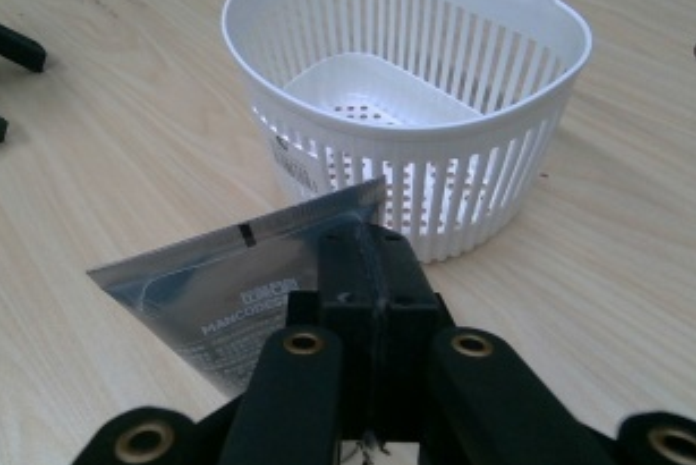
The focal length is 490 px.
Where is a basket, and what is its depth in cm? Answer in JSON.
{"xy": [420, 91], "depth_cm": 28.9}
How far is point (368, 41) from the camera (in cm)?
29.7
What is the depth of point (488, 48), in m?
0.236
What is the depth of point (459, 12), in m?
0.237
